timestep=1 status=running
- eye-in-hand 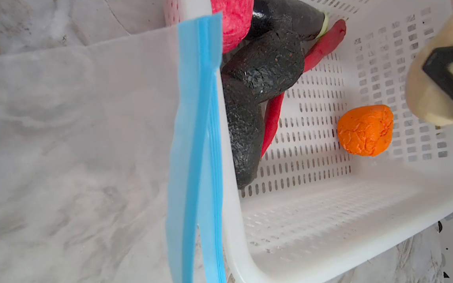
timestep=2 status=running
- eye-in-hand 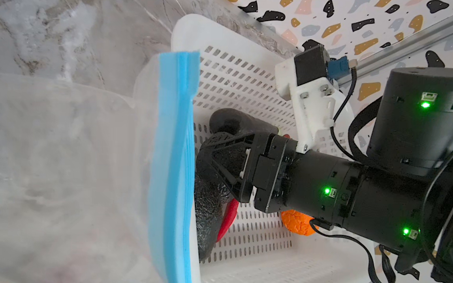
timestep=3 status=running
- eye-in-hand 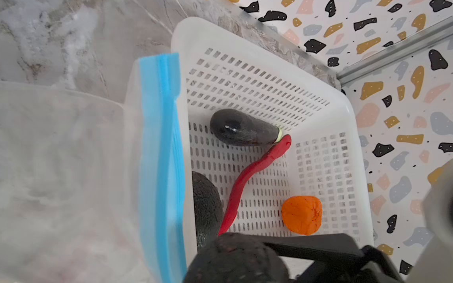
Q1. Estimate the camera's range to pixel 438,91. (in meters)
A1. 0.671

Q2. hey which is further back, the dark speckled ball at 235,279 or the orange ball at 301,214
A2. orange ball

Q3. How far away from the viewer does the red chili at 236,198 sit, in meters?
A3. 0.354

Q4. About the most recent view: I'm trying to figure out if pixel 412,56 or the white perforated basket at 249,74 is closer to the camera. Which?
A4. white perforated basket at 249,74

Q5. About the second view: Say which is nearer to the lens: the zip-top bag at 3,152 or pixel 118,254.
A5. zip-top bag at 3,152

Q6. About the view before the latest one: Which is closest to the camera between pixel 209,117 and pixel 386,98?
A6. pixel 386,98

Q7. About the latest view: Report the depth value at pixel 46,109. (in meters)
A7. 0.237

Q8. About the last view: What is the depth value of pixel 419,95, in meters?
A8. 0.692

